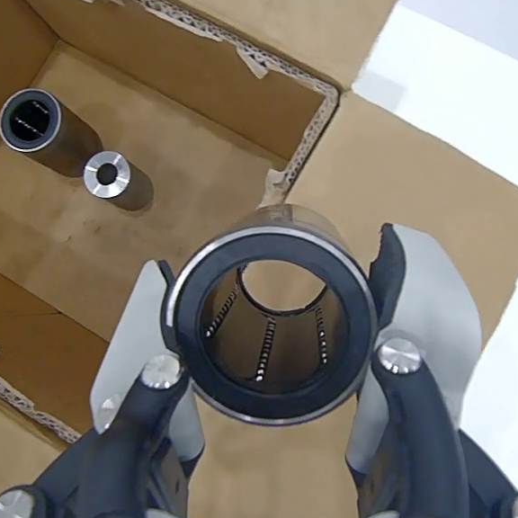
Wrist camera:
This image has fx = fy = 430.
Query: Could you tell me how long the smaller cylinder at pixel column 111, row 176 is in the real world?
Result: 2.2 inches.
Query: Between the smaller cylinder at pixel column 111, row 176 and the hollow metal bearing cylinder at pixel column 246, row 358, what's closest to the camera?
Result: The hollow metal bearing cylinder.
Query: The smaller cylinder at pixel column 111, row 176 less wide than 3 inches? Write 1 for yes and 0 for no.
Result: 1
